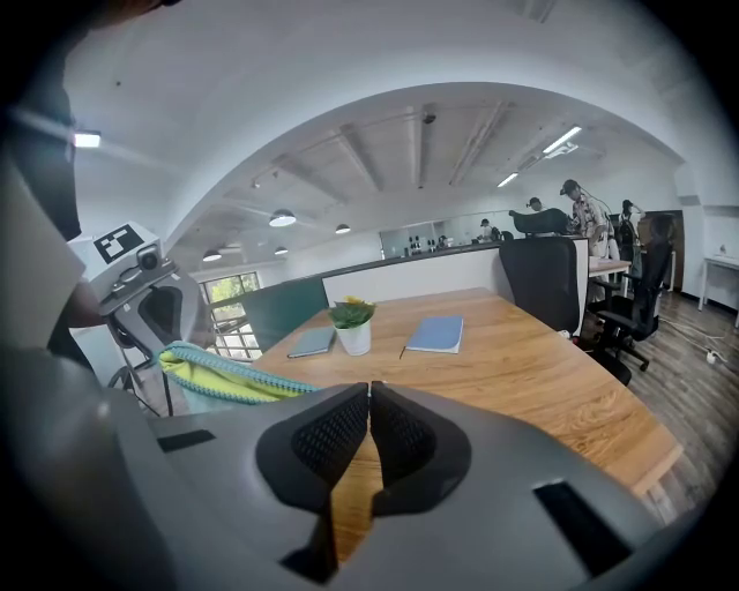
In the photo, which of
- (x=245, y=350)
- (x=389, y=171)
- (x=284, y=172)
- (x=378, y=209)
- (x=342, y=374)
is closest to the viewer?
(x=342, y=374)

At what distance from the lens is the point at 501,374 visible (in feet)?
0.952

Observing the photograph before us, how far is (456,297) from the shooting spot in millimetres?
822

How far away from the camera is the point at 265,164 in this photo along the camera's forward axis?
1.244 metres

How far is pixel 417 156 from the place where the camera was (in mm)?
3436

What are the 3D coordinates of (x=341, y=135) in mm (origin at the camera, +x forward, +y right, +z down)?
(2498, -538, -2951)

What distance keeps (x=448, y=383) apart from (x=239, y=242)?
247.47 inches

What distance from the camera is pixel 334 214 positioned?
17.677 ft

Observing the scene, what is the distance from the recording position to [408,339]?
0.529 m

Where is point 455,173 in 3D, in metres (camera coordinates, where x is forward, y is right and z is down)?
(4.323, 2.563, -3.719)

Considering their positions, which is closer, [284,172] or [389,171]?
[284,172]

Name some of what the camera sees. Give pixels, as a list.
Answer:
- pouch (221, 375)

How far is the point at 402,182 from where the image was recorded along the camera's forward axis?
14.840 ft

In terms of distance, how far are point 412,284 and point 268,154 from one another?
163.1 centimetres

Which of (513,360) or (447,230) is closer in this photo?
(513,360)

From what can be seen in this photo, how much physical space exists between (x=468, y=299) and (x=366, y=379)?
2.009 feet

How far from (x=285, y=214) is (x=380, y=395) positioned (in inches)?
138.00

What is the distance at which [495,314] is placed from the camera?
1.786 ft
